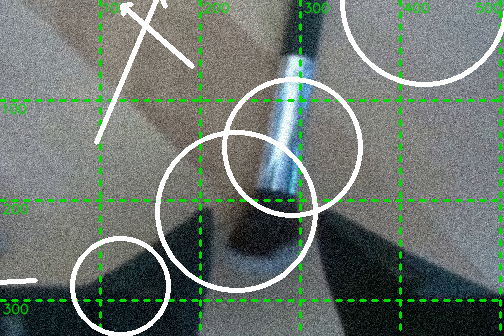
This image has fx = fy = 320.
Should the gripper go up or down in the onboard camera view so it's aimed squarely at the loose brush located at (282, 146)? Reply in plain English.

Head up to aim at the loose brush located at (282, 146).

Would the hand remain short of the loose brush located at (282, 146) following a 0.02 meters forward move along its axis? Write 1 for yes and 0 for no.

0

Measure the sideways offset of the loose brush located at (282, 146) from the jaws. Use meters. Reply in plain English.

About 0.005 meters right.

